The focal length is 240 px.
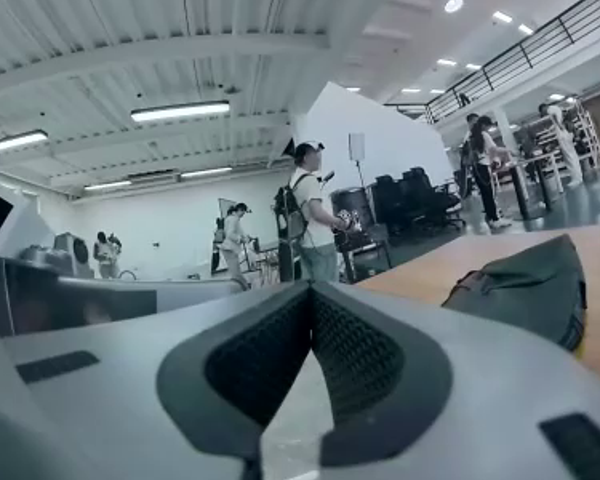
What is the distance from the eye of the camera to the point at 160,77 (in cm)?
211.4

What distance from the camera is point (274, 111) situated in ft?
11.701

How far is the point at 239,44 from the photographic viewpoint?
5.607 feet

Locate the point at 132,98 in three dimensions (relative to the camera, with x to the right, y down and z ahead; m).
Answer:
(-2.193, -1.639, 2.363)

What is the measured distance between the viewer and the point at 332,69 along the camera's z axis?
2207 millimetres

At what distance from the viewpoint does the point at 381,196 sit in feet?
12.883

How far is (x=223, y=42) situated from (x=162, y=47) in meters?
0.572

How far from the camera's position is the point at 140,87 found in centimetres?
217.7

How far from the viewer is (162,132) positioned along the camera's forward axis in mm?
3309

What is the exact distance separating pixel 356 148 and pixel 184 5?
2.691 m

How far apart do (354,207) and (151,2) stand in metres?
3.613

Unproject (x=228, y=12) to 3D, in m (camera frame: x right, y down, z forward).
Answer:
(-0.660, -1.860, 1.403)

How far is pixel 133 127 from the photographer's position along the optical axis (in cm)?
310.6

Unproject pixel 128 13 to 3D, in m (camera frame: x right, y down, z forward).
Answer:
(-1.444, -1.666, 1.139)

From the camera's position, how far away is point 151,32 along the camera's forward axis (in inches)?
55.97
